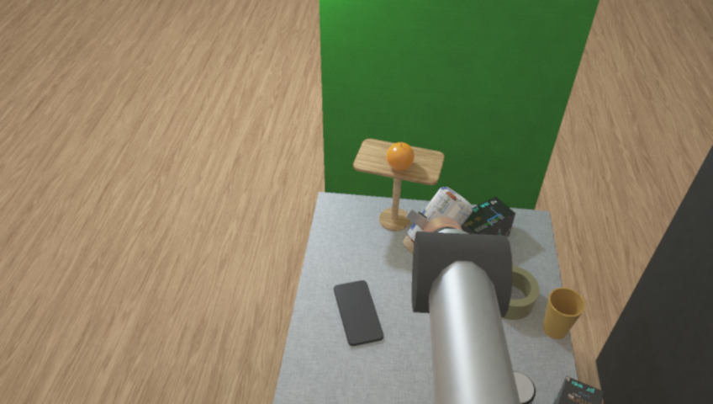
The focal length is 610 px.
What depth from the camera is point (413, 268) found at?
2.791 ft

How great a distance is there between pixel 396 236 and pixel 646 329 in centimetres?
73.3

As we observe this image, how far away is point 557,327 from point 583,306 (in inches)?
2.66

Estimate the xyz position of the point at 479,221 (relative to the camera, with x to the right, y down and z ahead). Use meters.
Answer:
(0.280, 0.045, 1.389)

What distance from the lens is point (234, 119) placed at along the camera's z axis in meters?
2.873

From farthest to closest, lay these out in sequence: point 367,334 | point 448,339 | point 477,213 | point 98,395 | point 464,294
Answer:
point 98,395
point 477,213
point 367,334
point 464,294
point 448,339

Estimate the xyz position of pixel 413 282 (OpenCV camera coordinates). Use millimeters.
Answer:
(78, 110, 837)

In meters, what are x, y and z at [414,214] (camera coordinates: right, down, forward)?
(0.093, 0.019, 0.968)

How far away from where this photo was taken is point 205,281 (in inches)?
86.28

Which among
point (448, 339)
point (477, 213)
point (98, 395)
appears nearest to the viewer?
point (448, 339)

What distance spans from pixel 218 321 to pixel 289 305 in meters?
0.246

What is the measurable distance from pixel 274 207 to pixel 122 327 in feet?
2.407

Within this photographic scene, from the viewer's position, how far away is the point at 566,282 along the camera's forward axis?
2212 mm

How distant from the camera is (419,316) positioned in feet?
4.263

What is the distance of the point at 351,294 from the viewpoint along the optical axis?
1328 mm

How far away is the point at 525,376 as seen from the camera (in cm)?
106.5

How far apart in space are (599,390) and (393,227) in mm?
696

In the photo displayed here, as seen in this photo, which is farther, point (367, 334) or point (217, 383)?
point (217, 383)

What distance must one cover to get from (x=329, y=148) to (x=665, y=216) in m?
1.549

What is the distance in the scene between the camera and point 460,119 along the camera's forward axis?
1556mm

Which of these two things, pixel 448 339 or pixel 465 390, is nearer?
pixel 465 390

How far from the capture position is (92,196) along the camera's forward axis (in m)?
2.493
